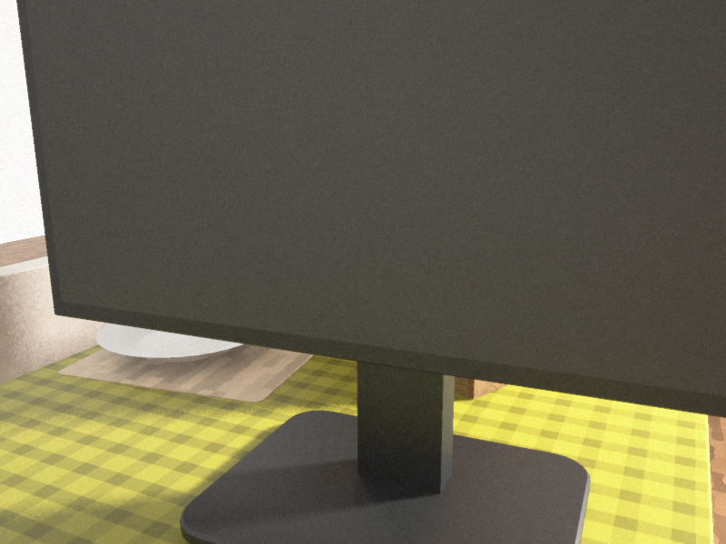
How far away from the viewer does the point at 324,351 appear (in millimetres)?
404

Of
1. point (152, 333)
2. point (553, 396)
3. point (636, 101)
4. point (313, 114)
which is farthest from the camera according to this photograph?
point (152, 333)

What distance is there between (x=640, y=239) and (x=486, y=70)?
111 mm

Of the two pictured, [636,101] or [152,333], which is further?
[152,333]

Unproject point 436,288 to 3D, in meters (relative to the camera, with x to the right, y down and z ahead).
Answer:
(0.041, 0.009, 0.365)

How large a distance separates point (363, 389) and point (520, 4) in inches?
9.16

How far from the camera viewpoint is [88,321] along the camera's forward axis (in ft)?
7.477

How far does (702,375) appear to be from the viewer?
0.320 m

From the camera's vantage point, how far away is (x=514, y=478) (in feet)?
1.382

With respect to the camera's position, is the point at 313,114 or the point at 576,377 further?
the point at 313,114

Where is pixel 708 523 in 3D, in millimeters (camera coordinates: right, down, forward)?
(203, 148, 391)

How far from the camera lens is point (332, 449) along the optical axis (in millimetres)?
459

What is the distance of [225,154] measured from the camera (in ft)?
1.312

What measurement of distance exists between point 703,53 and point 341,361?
0.434 metres

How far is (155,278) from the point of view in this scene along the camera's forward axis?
0.443m

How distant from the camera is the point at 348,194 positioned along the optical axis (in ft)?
1.225

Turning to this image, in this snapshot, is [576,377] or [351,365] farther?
[351,365]

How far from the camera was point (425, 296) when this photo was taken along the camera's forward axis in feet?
1.209

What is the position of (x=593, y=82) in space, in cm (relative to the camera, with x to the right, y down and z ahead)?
(10.8, -8.9, 31.1)

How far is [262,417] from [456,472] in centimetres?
17.3

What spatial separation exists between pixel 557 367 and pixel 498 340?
0.109ft

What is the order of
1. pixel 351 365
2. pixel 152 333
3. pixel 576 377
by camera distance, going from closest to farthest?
pixel 576 377 < pixel 351 365 < pixel 152 333

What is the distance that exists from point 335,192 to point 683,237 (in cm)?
18.1
